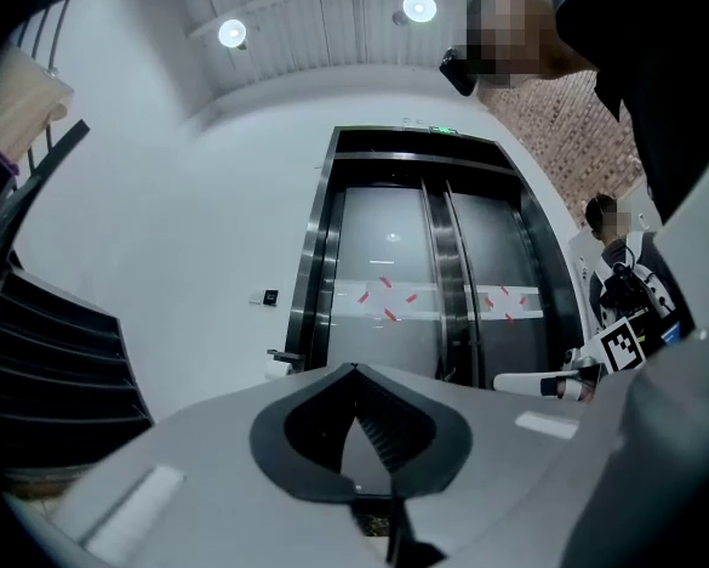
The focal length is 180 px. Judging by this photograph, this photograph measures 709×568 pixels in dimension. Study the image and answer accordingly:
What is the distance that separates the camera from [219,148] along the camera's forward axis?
5.924ft

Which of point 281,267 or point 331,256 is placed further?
point 331,256

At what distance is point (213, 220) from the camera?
1267mm

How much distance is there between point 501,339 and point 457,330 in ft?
1.133

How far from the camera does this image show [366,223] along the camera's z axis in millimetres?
1375

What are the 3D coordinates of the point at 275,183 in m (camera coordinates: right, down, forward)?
(-0.678, -0.855, 1.365)

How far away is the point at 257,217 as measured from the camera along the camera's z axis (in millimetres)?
1231

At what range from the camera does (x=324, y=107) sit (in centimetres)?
200.6

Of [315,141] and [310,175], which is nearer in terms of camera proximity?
[310,175]

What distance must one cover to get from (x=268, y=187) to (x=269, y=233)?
53.1 cm

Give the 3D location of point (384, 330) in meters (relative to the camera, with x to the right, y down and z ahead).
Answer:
(0.185, 0.286, 1.095)

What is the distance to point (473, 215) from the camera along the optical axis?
1.350 meters

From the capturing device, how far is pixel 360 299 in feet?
3.839

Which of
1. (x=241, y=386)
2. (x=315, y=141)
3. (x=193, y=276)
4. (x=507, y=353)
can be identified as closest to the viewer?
(x=241, y=386)

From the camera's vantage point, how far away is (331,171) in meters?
1.342

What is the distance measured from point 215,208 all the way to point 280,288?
1117 mm

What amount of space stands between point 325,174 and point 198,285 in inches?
50.39

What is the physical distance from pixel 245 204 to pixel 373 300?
1.288 m

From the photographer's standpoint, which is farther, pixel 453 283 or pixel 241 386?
pixel 453 283

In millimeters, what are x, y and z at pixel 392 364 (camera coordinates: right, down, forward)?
(220, 477, 1024)

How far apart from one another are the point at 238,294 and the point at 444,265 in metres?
1.377

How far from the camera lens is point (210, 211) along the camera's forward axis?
4.301ft

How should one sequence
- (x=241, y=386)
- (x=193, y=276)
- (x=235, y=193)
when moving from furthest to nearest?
(x=235, y=193)
(x=193, y=276)
(x=241, y=386)
